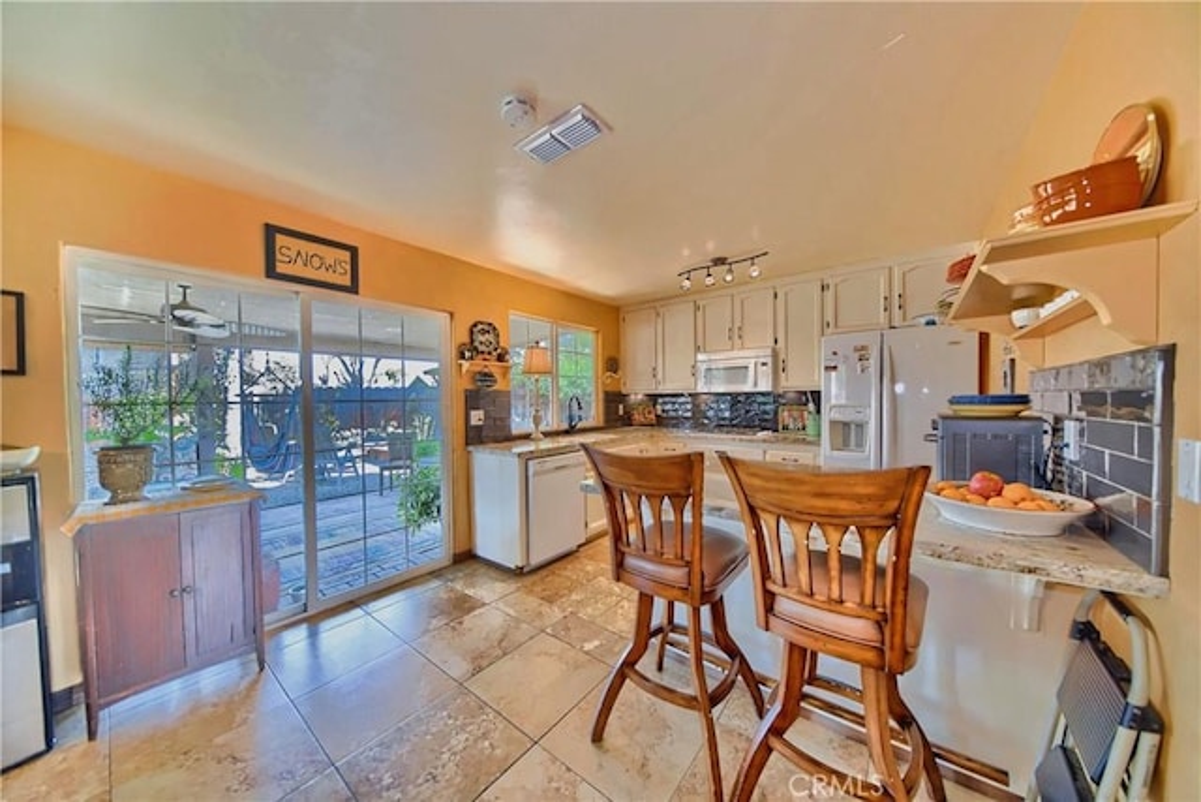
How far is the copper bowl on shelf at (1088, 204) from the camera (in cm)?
87.2
